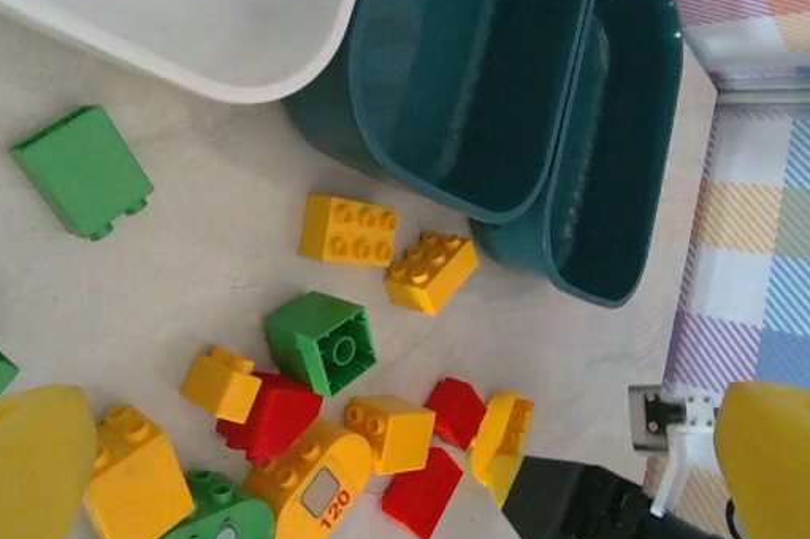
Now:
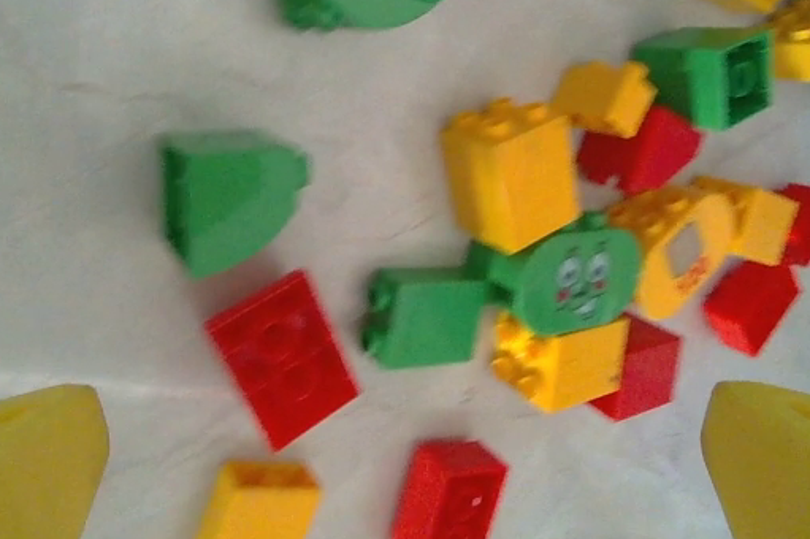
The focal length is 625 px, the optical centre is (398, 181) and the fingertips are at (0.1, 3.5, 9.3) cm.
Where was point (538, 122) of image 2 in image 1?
[138, 445]
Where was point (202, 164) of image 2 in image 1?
out of view
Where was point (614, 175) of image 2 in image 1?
[242, 449]
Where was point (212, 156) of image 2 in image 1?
out of view
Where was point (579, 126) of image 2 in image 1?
[207, 412]
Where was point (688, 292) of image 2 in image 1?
[333, 523]
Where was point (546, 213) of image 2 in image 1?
[157, 518]
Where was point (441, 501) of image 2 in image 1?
out of view
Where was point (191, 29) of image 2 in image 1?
out of view
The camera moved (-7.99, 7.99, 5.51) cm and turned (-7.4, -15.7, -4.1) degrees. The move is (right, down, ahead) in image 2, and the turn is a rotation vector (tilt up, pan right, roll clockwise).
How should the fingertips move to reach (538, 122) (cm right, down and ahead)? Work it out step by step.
Match in image 1: (138, 445)
Lens distortion: small
Without the rotation = (138, 445) rotated by (7.4, 15.7, 4.1) degrees = (316, 328)
Shift in x = 316 - 538 = -222 px
Pixels from centre = 316 - 398 = -82 px
Depth = (focal length * move right - pixels from centre * move ahead) / shift = (625 * (-7.99) - (-82) * 5.51) / (-222) = (-4993.75 - (-451.82)) / (-222) = -4541.93 / (-222) = 20.5 cm
Right of the camera = (x - centre x) * depth / focal length = (538 - 398) * 20.5 / 625 = 4.6 cm
Down from the camera = (y - centre y) * depth / focal length = (122 - 181) * 20.5 / 625 = -1.9 cm
Offset = (right, down, depth) - fingertips = (4.6, -1.9, 20.5) - (0.1, 3.5, 9.3) = (4.5, -5.4, 11.2) cm
Between the fingers? no
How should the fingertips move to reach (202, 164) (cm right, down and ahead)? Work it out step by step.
Match in image 1: out of view, so can't triangulate
Depth ≈ 14.7 cm
Right of the camera = (x - centre x) * depth / focal length = (202 - 398) * 14.7 / 625 = -4.6 cm
Down from the camera = (y - centre y) * depth / focal length = (164 - 181) * 14.7 / 625 = -0.4 cm
Offset = (right, down, depth) - fingertips = (-4.6, -0.4, 14.7) - (0.1, 3.5, 9.3) = (-4.7, -3.9, 5.4) cm
Between the fingers? no
